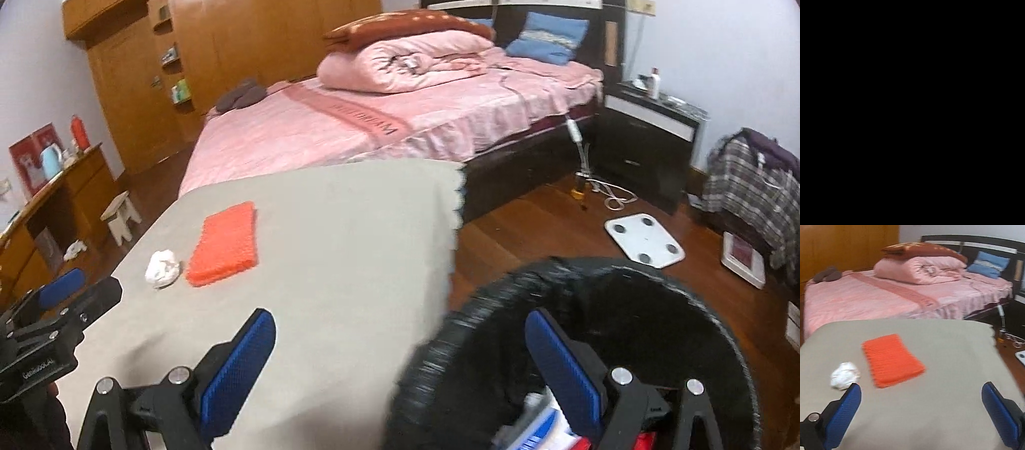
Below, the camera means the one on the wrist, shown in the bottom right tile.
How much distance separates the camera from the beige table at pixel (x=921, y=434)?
Approximately 208 millimetres.
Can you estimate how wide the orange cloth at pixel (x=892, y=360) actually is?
Around 95 millimetres, I'd say.
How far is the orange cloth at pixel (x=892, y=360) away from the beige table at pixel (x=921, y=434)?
Looks like 168 millimetres.
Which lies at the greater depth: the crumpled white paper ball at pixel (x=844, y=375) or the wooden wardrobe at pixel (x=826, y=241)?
The wooden wardrobe is further.
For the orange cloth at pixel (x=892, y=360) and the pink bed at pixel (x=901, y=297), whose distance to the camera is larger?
The pink bed is more distant.
